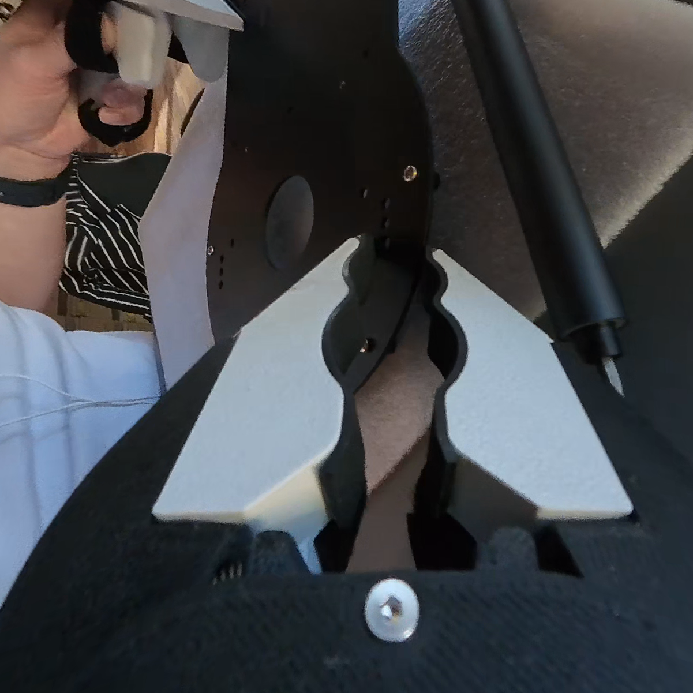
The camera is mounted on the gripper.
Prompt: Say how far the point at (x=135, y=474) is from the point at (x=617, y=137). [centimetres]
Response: 13.0 centimetres

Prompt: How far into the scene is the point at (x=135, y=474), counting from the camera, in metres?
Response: Estimated at 0.076 metres.

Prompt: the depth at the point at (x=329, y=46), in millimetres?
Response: 176 millimetres, roughly.

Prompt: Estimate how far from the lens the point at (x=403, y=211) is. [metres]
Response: Around 0.142 metres.

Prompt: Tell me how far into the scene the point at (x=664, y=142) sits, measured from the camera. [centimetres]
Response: That's 10.0 centimetres.

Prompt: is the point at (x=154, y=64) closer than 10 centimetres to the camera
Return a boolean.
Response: False

